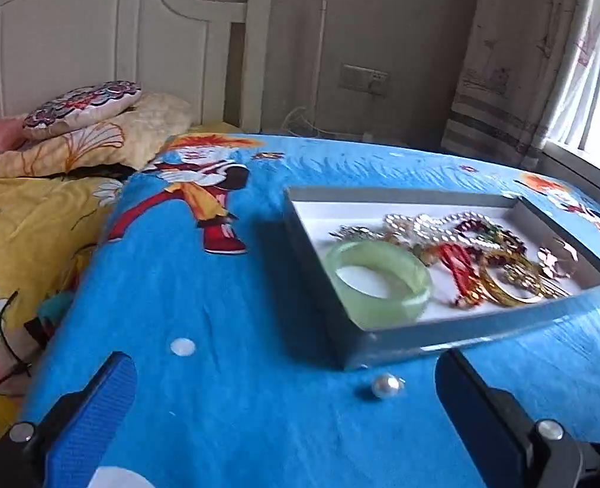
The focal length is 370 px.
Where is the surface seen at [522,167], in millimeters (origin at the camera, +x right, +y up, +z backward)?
(568, 197, -792)

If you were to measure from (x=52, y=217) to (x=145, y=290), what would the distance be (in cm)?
52.1

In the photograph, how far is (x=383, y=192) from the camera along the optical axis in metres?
0.334

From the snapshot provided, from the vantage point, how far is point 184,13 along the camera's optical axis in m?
0.978

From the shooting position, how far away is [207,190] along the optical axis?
36.0 centimetres

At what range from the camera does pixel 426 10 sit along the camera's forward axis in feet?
3.413

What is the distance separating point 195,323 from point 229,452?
0.085 m

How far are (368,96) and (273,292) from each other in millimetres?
1146

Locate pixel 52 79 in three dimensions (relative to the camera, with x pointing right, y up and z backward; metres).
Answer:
(-0.900, 0.615, -1.019)

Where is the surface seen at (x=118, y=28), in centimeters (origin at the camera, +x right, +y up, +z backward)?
(-60.7, 73.9, -96.9)

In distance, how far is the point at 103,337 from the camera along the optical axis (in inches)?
7.22

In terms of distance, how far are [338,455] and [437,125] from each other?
134.9 cm

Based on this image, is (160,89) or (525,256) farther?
(160,89)

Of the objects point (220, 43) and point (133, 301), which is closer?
point (133, 301)

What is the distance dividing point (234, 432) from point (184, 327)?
0.074 meters

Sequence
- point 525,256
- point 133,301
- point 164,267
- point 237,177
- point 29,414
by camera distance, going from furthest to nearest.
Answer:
point 237,177 > point 525,256 > point 164,267 > point 133,301 > point 29,414

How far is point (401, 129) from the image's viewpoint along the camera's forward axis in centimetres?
127.3

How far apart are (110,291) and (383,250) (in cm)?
19.2

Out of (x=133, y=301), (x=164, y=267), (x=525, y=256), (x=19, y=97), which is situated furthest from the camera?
(x=19, y=97)

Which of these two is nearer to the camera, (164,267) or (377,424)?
(377,424)

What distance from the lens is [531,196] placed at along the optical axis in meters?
0.493

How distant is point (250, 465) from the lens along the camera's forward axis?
0.444 ft

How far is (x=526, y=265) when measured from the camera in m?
0.280
